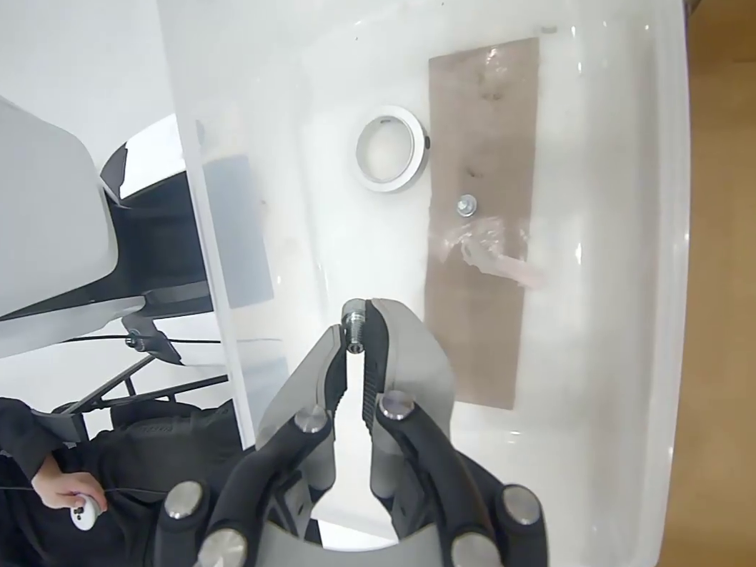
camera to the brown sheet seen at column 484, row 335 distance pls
0.225 m

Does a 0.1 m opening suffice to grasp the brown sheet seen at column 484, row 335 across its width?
Yep

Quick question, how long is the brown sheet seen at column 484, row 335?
0.217 m

